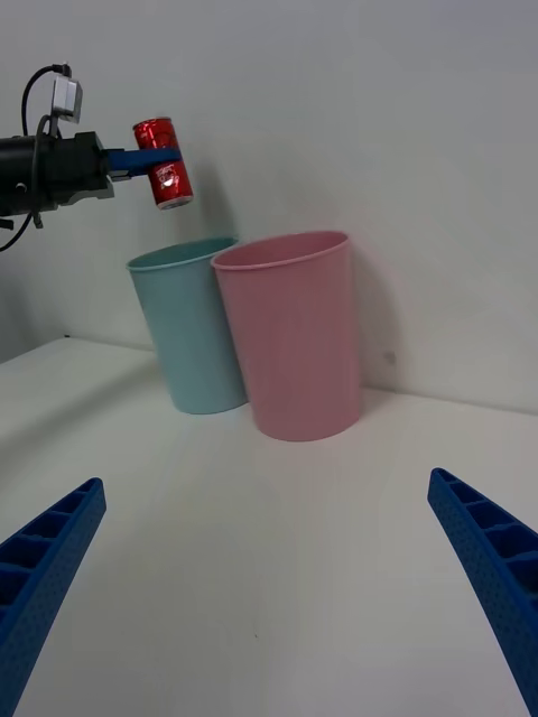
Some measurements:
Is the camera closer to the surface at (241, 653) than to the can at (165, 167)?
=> Yes.
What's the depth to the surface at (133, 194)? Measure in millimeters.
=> 753 mm from the camera.
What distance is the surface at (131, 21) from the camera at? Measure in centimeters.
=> Maybe 61.1 cm.
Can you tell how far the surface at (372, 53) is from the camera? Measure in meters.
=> Estimated at 0.448 m.
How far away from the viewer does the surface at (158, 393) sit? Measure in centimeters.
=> That's 73.2 cm.
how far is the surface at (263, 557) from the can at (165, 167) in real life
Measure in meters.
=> Estimated: 0.435 m.
